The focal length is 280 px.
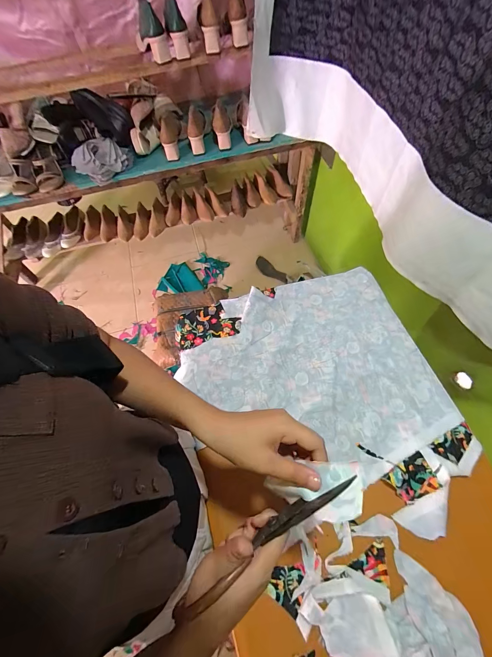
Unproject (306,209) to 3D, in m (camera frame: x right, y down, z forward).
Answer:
(0.304, -0.596, 1.412)

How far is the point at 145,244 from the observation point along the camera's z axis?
162.5 centimetres

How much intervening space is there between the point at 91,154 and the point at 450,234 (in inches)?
44.90

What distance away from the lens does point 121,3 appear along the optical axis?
96.5cm

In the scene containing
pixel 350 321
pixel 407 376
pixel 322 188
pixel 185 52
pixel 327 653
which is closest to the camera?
pixel 327 653

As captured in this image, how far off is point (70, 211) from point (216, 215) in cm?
71.2

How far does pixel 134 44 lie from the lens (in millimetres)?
925

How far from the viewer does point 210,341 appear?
1.973 feet

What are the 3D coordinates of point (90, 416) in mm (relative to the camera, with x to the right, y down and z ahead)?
(-121, 69, 220)

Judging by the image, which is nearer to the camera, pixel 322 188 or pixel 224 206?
pixel 322 188

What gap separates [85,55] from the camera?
3.360ft

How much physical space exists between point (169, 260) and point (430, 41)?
1.329 metres

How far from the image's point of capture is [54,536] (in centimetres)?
17.4

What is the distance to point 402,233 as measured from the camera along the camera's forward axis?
75.8 centimetres

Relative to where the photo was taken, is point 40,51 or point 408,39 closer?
point 408,39

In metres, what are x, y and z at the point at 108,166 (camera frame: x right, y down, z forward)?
(-0.488, -0.574, 0.997)

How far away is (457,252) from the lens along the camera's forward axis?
24.98 inches

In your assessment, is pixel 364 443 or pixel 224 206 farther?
pixel 224 206

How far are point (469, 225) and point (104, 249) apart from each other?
5.474 feet

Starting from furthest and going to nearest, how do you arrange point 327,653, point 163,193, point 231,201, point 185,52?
point 163,193 > point 231,201 > point 185,52 > point 327,653

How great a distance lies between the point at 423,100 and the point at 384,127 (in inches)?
6.89

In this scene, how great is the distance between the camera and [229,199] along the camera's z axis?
143.6cm

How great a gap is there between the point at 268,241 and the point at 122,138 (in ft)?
2.902
